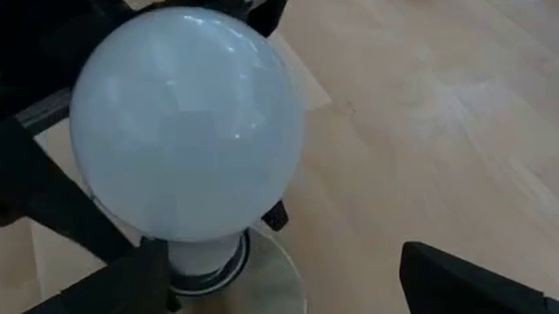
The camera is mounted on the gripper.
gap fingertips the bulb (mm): 42
